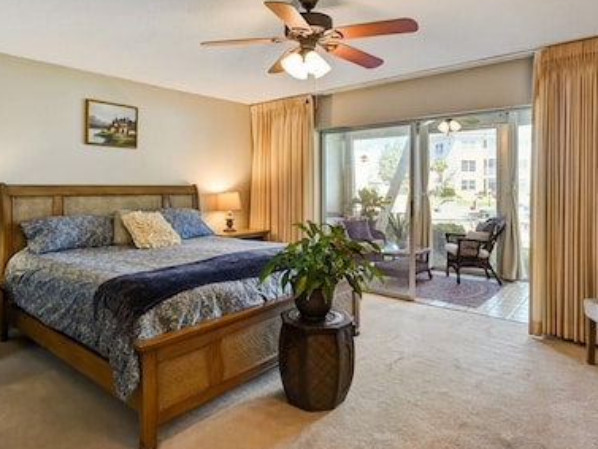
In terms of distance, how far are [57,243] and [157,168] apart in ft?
5.05

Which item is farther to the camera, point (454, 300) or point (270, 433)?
point (454, 300)

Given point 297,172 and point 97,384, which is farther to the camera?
point 297,172

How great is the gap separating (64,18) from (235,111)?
294cm

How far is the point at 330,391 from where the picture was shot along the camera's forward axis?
2.47 m

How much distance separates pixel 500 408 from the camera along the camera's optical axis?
102 inches

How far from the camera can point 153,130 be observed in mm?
4555

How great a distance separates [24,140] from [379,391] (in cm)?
358

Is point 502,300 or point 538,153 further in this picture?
point 502,300

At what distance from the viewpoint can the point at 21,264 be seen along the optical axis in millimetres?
3210

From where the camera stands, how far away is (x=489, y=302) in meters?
4.90

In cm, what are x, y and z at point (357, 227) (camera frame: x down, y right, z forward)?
(2, 71, 527)

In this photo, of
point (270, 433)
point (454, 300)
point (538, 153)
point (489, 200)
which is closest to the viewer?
point (270, 433)

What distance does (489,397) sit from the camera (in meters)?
2.71

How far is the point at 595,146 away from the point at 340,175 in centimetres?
270

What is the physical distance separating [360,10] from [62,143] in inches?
118

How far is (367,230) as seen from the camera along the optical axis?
527 centimetres

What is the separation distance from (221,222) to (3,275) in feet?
8.42

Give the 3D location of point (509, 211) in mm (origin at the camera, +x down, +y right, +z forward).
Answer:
(-210, 2935, 6042)

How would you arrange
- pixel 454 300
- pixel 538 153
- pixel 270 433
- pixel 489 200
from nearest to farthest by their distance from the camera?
1. pixel 270 433
2. pixel 538 153
3. pixel 454 300
4. pixel 489 200

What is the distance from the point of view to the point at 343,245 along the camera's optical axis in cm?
245

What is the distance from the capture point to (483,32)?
3121mm

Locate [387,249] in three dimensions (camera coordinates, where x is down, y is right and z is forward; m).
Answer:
(0.28, 1.05, 5.17)
